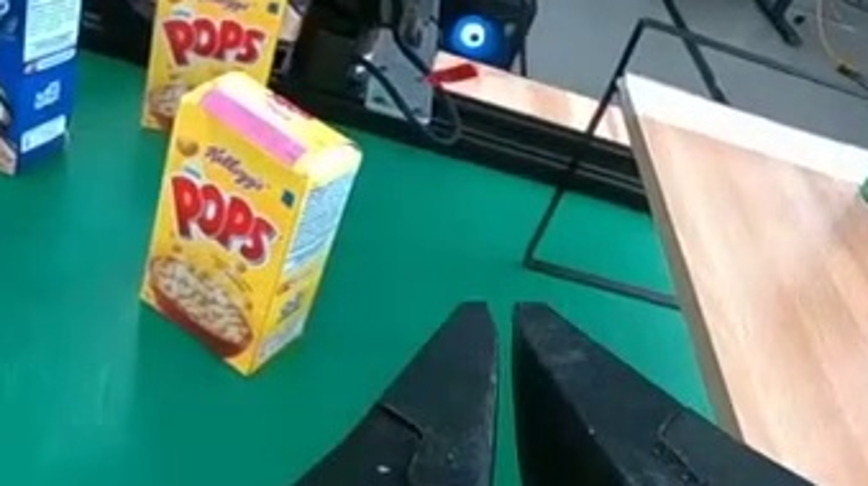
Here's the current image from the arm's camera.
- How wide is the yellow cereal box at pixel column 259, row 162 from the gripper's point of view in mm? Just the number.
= 79
